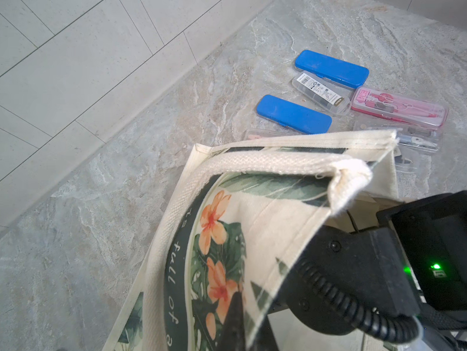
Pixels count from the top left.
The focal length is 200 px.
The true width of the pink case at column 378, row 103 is 2 in.
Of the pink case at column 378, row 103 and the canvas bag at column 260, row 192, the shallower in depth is the canvas bag.
